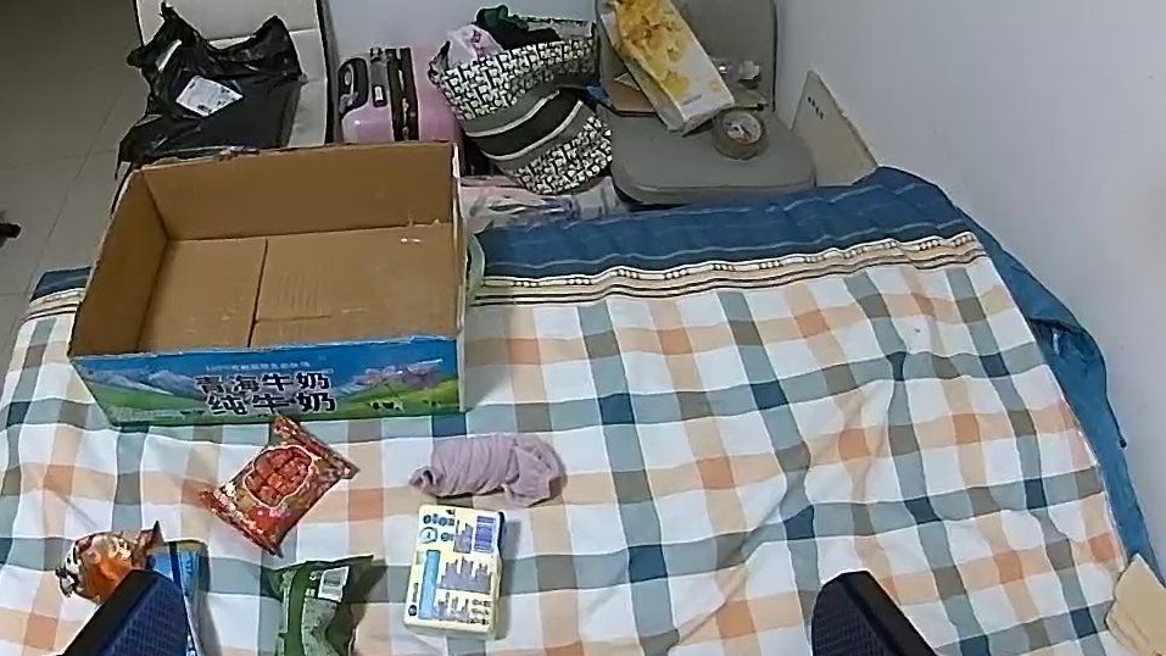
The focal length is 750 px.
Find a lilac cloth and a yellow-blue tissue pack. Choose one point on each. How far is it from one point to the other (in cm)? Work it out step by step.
Lilac cloth: at (494, 470), depth ≈ 60.8 cm
Yellow-blue tissue pack: at (459, 571), depth ≈ 52.5 cm
Gap in the image plane ≈ 6.7 cm
Depth gap = 60.8 − 52.5 = 8.3 cm
Total distance = √(gap in the image plane² + depth gap²) = √(6.7² + 8.3²) = 10.7 cm
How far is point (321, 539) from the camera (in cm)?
58.0
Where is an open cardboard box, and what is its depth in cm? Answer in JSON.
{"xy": [280, 278], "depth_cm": 75.1}
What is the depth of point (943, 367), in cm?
66.4
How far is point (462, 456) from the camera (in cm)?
59.7
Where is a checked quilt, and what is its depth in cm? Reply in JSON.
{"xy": [749, 412], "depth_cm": 64.7}
